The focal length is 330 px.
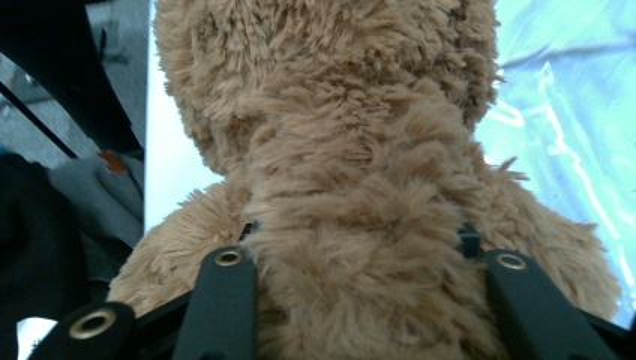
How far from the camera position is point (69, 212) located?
289mm

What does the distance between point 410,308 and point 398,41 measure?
0.209 ft

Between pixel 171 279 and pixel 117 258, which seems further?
pixel 117 258

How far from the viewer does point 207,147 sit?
0.115m

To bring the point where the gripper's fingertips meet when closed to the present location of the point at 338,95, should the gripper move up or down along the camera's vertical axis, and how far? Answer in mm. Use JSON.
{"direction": "up", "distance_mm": 29}

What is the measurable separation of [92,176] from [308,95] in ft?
1.037

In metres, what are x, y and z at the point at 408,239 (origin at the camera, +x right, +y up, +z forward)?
(0.020, -0.013, 0.071)

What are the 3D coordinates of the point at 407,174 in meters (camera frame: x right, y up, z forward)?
(0.022, 0.001, 0.080)

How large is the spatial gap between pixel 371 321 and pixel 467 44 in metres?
0.078

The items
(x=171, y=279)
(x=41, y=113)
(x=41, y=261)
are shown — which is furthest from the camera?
(x=41, y=113)

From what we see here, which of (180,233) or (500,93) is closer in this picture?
(180,233)

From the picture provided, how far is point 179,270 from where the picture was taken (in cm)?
8.7

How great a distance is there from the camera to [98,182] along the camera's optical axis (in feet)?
1.020

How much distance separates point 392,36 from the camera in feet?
0.273

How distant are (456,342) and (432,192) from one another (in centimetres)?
3.2

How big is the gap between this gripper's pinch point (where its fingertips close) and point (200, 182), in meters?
0.142

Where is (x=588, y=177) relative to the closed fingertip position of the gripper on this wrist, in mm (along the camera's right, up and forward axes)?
(173, 8, 104)

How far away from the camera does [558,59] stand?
0.257 m

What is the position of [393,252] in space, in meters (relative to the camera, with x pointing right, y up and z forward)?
(0.016, -0.016, 0.070)

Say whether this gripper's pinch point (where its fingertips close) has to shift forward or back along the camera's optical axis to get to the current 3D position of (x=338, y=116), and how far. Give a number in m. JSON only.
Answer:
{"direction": "back", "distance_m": 0.028}

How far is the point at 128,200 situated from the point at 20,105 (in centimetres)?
39.1

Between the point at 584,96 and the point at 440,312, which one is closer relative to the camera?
the point at 440,312

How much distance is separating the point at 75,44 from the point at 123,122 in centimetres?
13.8

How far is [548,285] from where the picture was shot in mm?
62

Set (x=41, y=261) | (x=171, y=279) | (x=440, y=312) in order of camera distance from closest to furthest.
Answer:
(x=440, y=312) < (x=171, y=279) < (x=41, y=261)

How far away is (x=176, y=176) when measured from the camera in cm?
22.6

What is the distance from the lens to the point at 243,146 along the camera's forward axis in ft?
0.315
